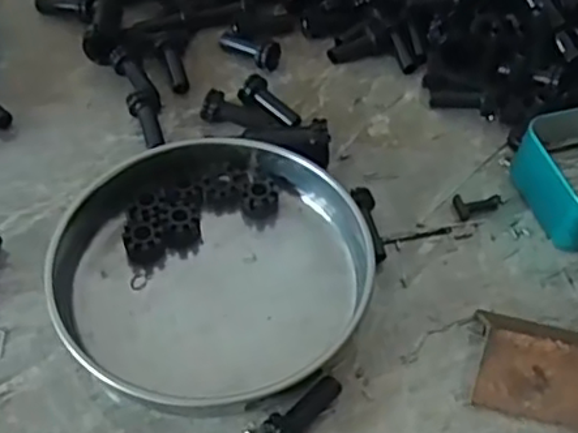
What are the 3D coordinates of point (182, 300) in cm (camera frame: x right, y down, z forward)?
(-5.0, 3.9, 34.7)

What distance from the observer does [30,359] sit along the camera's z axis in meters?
0.326

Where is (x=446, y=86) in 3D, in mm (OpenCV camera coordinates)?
(96, -79, 446)

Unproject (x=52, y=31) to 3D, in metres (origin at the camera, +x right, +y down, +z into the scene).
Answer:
(-0.149, -0.117, 0.473)

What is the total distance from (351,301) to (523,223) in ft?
0.361

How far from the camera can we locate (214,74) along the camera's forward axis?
451 millimetres

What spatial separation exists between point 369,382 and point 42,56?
28.2 cm

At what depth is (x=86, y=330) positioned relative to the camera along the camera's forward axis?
33.1 centimetres

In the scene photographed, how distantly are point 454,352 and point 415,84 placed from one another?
0.605 ft

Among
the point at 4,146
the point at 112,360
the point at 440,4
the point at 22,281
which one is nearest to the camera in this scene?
the point at 112,360

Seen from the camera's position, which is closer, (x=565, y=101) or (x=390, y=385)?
(x=390, y=385)

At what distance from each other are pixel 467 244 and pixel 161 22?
0.748 feet

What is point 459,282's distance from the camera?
359 millimetres

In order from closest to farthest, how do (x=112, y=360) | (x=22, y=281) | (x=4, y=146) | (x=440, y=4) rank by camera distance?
(x=112, y=360) < (x=22, y=281) < (x=4, y=146) < (x=440, y=4)

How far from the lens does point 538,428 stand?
31.1 cm

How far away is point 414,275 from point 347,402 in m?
0.076

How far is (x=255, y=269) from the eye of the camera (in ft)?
1.179

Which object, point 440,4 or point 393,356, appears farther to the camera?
point 440,4

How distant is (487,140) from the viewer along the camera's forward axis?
1.396 ft

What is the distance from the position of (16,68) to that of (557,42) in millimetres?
325

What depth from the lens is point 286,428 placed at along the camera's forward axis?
289mm

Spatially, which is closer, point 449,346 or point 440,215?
point 449,346

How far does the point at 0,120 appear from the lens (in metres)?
0.411
